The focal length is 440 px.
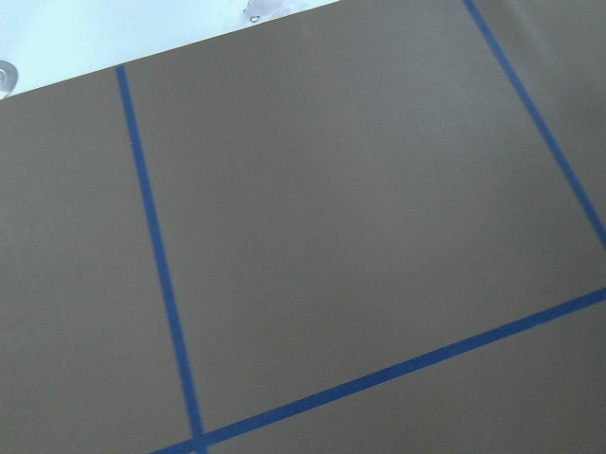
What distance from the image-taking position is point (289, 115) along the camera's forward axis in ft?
1.53

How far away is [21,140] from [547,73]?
0.57 m

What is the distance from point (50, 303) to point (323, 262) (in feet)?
0.84

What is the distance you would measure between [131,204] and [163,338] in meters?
0.14

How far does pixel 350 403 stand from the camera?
376mm

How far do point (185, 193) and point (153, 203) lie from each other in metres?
0.03

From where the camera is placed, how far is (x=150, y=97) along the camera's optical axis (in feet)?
1.57

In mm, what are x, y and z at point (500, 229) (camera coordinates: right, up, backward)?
(189, 0, -421)

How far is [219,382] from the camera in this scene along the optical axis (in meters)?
0.38

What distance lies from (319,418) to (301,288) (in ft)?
0.37

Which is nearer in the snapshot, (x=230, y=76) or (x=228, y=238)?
(x=228, y=238)

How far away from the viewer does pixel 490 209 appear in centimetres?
42.7

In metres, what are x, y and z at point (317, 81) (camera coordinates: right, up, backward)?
(0.016, 0.160, -0.478)

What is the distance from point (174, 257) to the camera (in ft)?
1.38

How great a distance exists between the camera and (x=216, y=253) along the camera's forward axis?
0.42 metres

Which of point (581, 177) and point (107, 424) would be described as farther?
point (581, 177)

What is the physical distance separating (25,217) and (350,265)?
1.070ft

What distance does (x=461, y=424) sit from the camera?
0.37m

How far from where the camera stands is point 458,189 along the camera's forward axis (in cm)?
43.5

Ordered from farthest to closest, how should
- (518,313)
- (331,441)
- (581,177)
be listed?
(581,177) > (518,313) > (331,441)

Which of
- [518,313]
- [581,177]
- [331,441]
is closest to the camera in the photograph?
[331,441]

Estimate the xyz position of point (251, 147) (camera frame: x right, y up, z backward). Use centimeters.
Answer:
(-5.3, 8.5, -45.6)

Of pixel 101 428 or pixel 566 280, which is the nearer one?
pixel 101 428
